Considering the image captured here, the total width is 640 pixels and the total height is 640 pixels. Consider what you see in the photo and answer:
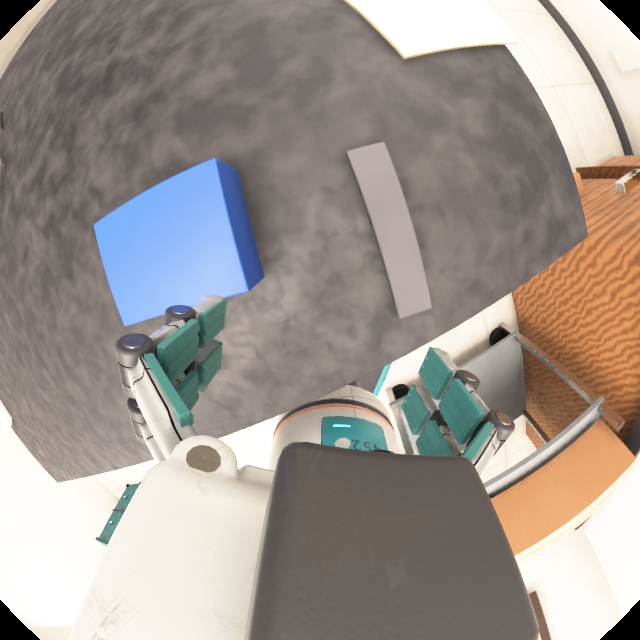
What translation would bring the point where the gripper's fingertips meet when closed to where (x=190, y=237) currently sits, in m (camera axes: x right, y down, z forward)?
(-0.112, -0.093, 0.043)

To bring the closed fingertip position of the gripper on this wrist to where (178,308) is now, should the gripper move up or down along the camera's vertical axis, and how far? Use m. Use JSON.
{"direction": "up", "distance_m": 0.028}

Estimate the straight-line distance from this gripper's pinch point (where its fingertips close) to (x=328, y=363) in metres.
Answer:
0.16

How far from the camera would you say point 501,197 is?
0.22m

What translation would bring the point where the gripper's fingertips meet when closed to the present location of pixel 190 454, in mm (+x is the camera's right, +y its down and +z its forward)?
(-29, 6, -104)

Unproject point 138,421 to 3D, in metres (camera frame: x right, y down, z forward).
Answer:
(-0.072, 0.040, 0.078)

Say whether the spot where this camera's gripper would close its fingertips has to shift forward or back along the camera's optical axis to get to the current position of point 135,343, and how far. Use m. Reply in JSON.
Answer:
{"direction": "back", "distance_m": 0.076}

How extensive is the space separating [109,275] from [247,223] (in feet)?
0.53

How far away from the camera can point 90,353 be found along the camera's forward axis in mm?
312

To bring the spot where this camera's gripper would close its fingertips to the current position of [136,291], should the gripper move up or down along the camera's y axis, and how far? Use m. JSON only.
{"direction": "up", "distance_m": 0.051}

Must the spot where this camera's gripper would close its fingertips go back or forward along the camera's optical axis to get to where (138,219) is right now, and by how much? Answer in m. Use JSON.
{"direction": "forward", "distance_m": 0.036}

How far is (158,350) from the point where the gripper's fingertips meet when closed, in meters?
0.09

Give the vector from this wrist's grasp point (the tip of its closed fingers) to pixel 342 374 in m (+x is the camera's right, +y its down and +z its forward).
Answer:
(0.026, 0.043, 0.158)

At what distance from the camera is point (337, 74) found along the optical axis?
0.591 feet

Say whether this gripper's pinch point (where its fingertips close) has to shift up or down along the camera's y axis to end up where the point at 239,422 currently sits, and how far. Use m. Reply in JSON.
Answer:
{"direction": "down", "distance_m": 0.127}

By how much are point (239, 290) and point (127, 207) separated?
14.5cm

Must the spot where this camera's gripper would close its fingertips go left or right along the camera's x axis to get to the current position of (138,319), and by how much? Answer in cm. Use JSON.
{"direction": "left", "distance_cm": 19.0}

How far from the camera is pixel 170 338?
0.277 ft

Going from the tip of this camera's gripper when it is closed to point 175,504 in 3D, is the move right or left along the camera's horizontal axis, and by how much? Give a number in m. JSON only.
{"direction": "left", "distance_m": 0.027}

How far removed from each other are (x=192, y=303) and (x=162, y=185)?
0.11 meters
